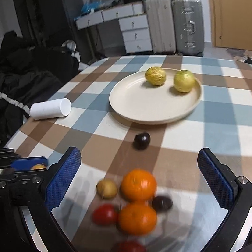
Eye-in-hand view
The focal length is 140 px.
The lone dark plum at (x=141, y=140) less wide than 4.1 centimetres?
yes

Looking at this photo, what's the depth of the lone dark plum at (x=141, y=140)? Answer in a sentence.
The depth at the lone dark plum at (x=141, y=140) is 22.1 centimetres.

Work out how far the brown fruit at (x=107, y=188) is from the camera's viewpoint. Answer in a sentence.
The brown fruit at (x=107, y=188) appears at a camera distance of 15.8 centimetres.

